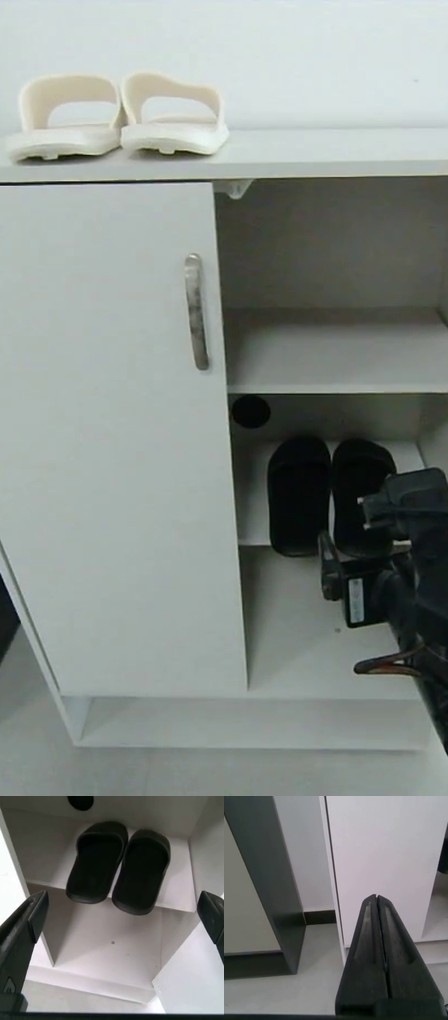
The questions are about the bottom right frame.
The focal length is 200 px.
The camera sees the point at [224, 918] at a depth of 511mm.
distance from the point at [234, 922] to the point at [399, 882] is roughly 398mm
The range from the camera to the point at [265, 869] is 502mm.
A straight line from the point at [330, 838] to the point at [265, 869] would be 199mm long.
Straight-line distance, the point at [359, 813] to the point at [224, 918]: 390mm.
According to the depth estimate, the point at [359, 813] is 351mm from the camera.
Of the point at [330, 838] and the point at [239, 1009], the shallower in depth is the point at [330, 838].
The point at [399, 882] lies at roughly 434mm from the camera.
